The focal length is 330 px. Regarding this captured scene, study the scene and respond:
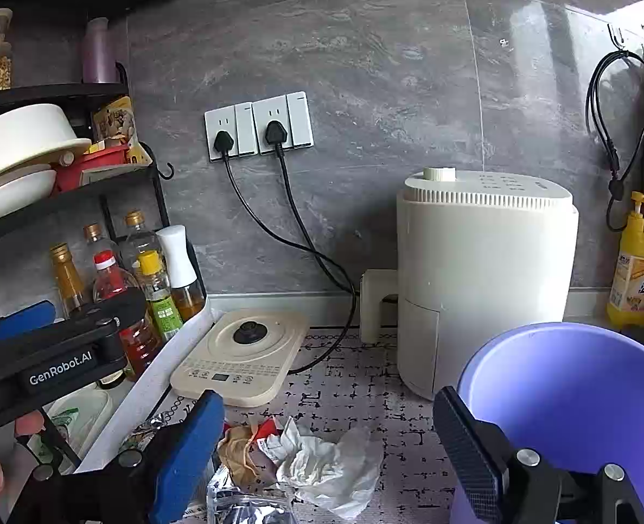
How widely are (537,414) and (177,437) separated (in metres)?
0.29

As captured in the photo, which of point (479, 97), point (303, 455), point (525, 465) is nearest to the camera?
point (525, 465)

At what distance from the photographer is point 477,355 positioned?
20.5cm

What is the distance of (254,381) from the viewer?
41.4cm

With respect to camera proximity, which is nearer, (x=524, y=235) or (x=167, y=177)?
(x=524, y=235)

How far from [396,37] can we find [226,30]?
0.27m

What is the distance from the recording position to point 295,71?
46.0 centimetres

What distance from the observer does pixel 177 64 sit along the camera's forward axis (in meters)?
0.48

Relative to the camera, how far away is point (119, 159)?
458 millimetres

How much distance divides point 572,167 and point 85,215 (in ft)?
2.93

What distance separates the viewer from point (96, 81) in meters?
0.42

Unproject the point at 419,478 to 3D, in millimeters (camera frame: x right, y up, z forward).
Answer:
(100, -216, 275)

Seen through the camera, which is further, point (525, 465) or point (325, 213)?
point (325, 213)

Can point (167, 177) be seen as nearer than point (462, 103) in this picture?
No

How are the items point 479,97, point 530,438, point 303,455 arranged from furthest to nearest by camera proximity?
point 479,97 > point 303,455 > point 530,438

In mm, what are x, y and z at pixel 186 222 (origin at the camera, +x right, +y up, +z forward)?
(-253, 79, 588)

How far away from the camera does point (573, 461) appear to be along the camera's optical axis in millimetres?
203

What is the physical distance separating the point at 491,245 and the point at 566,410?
0.17 metres

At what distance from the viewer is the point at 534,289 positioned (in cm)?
27.3

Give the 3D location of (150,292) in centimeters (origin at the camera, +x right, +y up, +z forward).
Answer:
(-29.0, -4.6, 50.9)

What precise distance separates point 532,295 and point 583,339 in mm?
76

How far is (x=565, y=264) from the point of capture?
0.27 metres

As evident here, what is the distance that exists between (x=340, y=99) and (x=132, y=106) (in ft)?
1.29
